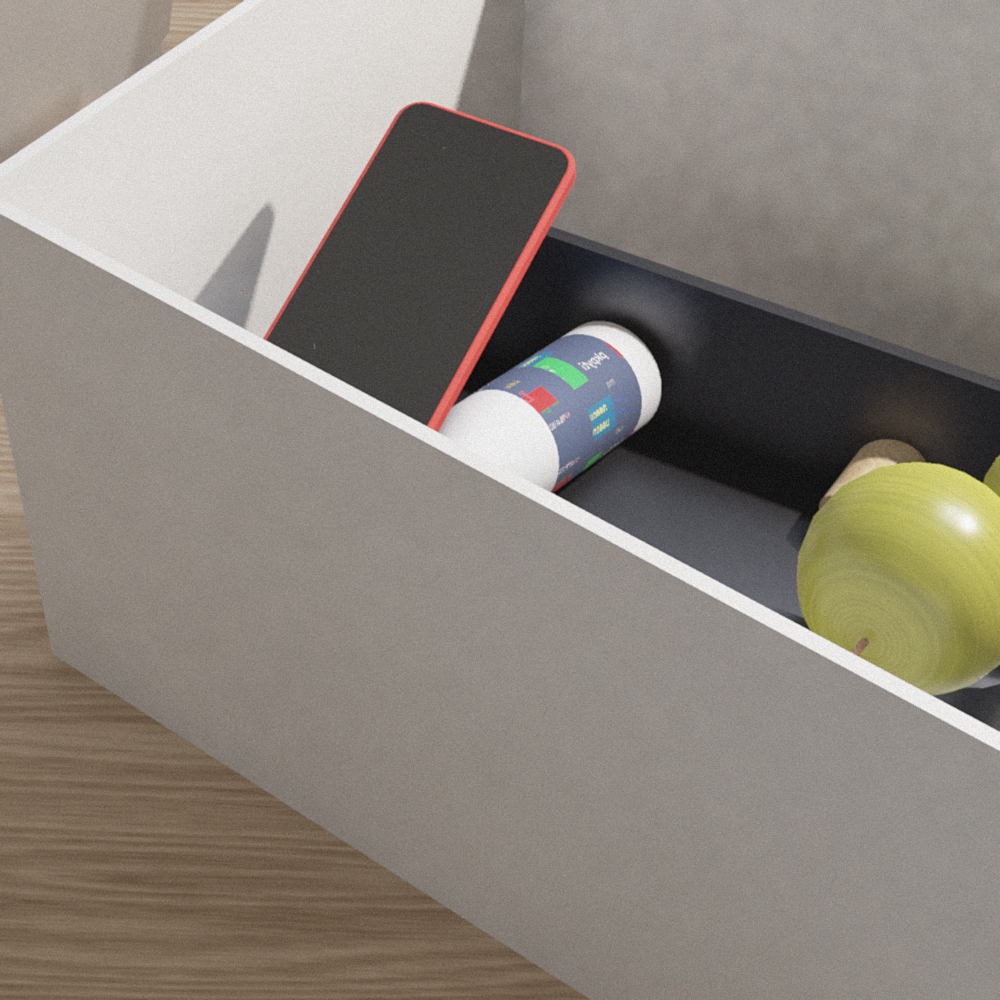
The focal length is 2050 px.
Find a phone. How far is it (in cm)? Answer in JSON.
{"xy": [424, 258], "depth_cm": 69.3}
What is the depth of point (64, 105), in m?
0.931
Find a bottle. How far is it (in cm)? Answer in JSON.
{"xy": [561, 405], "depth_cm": 73.6}
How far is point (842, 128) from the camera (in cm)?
78.6
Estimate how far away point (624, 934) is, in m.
0.646
